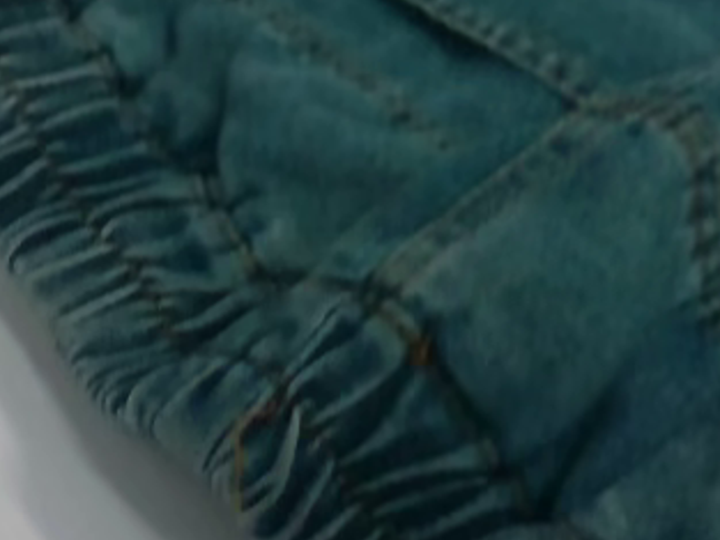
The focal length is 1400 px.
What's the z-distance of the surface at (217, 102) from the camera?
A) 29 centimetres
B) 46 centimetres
A
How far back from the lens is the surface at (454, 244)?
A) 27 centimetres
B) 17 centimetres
A
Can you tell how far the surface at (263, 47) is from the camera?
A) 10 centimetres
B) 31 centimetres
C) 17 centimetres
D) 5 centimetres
B
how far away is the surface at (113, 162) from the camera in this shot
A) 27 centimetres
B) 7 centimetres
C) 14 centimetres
A
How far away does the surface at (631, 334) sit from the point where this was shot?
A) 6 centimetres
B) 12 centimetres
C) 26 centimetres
C
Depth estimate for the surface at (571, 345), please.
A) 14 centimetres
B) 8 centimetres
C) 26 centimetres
C
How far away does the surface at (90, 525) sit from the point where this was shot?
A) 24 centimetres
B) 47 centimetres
A
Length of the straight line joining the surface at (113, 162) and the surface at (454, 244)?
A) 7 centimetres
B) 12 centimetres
A
